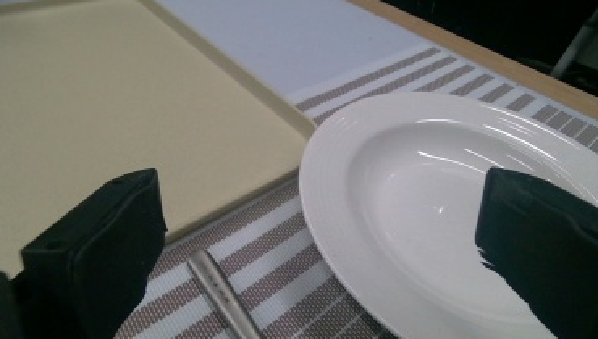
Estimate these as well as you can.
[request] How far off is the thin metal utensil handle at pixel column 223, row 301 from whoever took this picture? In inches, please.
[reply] Close to 6.9 inches.
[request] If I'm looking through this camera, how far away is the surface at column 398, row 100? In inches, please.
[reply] It's 10.6 inches away.
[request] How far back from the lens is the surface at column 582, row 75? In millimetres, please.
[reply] Approximately 1423 millimetres.
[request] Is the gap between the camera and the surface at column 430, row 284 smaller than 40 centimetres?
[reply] Yes.
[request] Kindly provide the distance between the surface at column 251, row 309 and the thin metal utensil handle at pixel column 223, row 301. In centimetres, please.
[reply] 1.5 centimetres
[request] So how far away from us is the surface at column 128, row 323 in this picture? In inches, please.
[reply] 6.5 inches from the camera.
